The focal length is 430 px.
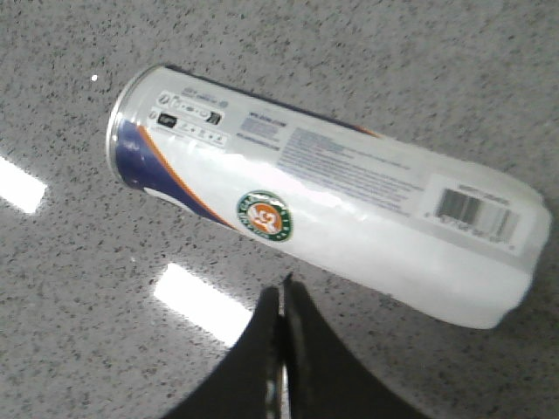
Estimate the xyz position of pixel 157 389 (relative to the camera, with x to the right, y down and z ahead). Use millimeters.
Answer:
(-71, 114, 260)

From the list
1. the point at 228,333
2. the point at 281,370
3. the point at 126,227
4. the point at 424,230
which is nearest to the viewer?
the point at 281,370

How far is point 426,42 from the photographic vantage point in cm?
27.0

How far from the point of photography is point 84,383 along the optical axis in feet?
0.883

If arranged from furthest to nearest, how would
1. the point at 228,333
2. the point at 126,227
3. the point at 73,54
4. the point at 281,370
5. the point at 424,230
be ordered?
1. the point at 73,54
2. the point at 126,227
3. the point at 228,333
4. the point at 424,230
5. the point at 281,370

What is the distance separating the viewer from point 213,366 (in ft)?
0.841

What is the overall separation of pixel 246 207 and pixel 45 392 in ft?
0.628

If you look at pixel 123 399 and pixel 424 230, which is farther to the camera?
pixel 123 399

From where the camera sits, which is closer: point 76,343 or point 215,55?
point 76,343

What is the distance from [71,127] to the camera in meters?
0.307

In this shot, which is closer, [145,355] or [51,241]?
[145,355]

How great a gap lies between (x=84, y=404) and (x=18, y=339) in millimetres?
63

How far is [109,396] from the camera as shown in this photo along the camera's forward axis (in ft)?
0.868

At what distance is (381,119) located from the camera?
0.875ft

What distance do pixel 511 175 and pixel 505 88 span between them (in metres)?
0.053

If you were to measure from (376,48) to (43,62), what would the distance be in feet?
0.790

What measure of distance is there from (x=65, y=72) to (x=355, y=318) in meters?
0.265

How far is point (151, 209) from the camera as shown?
11.15 inches

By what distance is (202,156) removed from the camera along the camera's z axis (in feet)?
0.655

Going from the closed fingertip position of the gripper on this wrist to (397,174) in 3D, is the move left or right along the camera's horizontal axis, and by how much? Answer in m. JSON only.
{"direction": "right", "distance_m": 0.049}

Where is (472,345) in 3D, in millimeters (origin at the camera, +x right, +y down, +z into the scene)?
(105, 78, 233)

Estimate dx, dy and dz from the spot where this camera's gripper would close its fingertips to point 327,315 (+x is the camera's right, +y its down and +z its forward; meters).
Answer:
(0.027, 0.035, 0.133)

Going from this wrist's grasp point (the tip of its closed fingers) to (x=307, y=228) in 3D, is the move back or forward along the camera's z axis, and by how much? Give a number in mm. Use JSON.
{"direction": "forward", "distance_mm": 75}

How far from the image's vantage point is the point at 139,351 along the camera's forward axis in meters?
0.267

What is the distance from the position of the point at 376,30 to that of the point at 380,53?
1.6cm

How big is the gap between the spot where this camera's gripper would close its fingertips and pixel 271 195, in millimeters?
83

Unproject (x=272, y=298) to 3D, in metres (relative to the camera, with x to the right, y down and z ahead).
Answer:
(-0.001, 0.024, 0.104)
